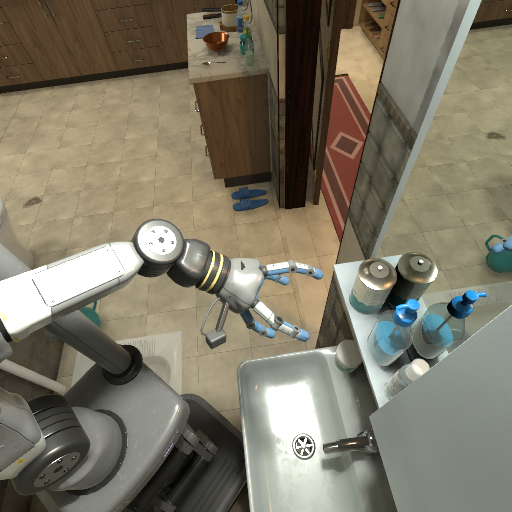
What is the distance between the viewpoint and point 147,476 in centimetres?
64.9

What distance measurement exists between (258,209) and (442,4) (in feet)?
6.688

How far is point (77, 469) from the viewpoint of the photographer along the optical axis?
555mm

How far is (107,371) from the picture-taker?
2.366ft

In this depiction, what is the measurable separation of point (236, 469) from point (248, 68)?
199.0 cm

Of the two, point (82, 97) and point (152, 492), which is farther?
point (82, 97)

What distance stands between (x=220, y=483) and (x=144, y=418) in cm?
83.0

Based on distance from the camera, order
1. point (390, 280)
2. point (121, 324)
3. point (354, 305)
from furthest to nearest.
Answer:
point (121, 324) > point (354, 305) > point (390, 280)

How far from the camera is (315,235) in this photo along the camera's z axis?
2.250 meters

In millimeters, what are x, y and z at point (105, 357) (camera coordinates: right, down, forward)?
(-291, 196, 641)

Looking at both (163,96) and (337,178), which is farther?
(163,96)

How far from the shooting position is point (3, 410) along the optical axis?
1.280 ft

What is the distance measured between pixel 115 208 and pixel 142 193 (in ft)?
0.765

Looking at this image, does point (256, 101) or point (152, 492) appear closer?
point (152, 492)

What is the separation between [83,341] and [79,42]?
3830 mm

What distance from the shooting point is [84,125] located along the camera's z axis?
10.445ft

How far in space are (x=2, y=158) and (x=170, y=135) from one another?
1.517 meters

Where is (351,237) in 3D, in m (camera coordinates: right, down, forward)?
(0.247, -0.048, 0.858)

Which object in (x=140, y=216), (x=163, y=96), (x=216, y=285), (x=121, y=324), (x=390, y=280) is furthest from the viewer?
(x=163, y=96)

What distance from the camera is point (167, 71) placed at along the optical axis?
3.676 meters

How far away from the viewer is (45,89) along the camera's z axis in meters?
3.629

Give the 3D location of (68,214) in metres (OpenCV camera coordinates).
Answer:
(-1.427, -0.316, 2.519)

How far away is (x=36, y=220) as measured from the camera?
8.221 ft
